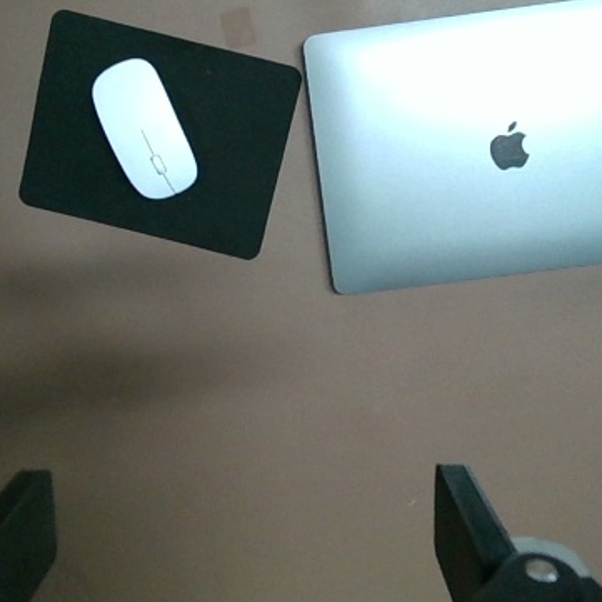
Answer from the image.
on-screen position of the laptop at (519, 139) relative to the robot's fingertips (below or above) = Above.
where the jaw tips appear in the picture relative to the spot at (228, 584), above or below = Above.
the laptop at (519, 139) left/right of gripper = Right.
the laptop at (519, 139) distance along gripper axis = 36.1 cm.
